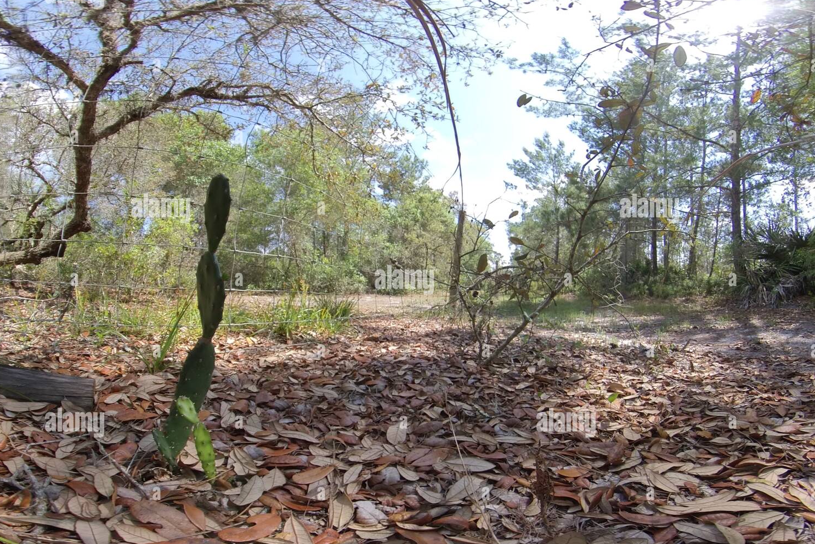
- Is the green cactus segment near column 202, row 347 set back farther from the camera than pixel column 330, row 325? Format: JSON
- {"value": false}
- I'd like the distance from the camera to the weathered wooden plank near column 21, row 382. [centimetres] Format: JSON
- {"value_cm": 146}
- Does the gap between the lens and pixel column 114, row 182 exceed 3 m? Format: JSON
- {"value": false}
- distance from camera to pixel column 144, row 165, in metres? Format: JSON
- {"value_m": 1.61}
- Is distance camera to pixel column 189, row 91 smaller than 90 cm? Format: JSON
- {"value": false}
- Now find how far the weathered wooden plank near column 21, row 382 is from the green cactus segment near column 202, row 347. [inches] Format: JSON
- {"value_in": 23}
